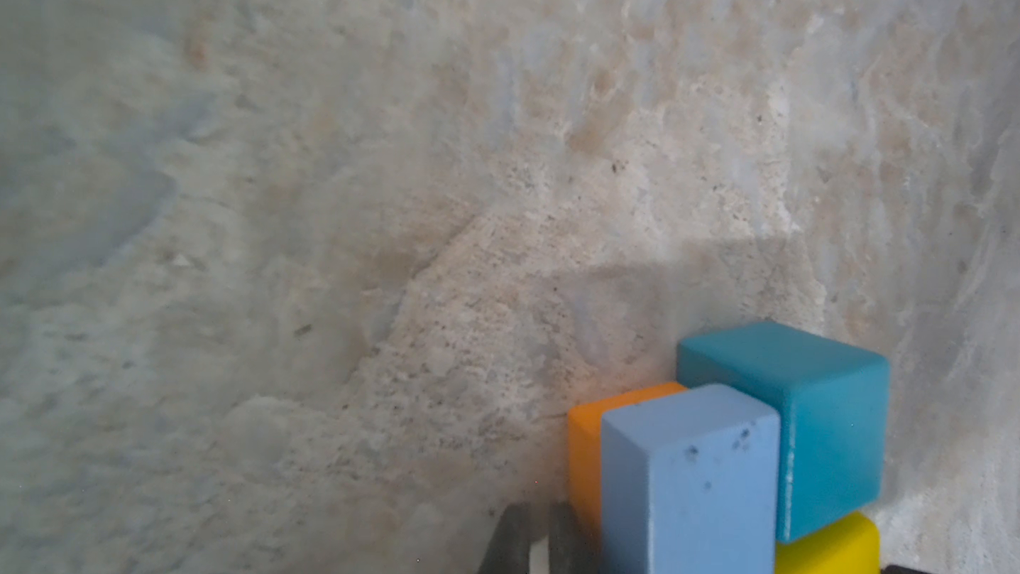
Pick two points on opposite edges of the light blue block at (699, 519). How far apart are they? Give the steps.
True size ≈ 3.0 cm
Edges: (602, 519), (775, 519)
Apparent size = 775 - 602 = 173 px
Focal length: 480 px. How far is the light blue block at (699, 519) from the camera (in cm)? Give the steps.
Depth = focal length × true size / apparent size = 480 × 3.0 / 173 = 8.3 cm
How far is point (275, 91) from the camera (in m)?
0.072
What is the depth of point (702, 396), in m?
0.088
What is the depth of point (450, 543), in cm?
9.2
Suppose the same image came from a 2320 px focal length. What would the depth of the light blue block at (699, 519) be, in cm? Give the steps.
Depth = focal length × true size / apparent size = 2320 × 3.0 / 173 = 40.2 cm
